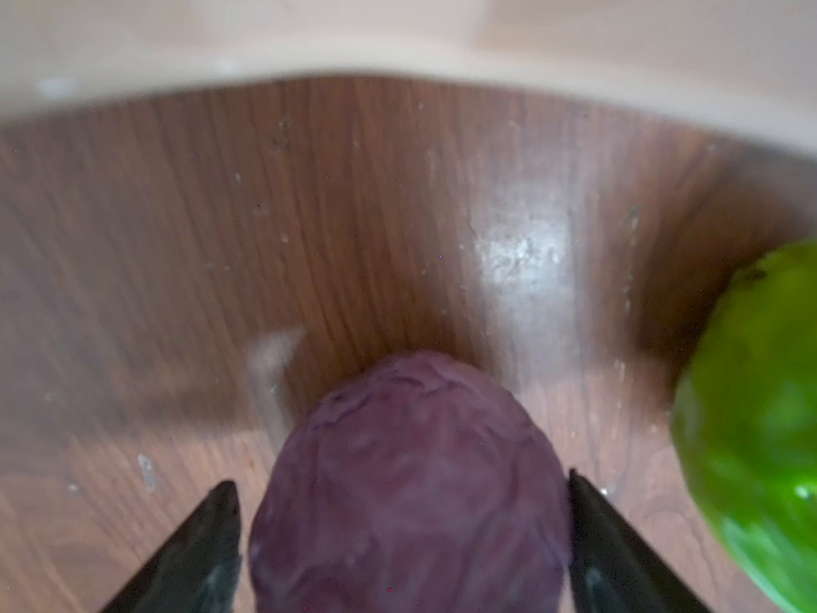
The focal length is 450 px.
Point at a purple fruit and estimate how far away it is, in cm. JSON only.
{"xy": [412, 525], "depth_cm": 7.0}
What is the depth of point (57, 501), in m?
0.113
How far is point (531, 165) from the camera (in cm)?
9.5
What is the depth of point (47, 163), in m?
0.084
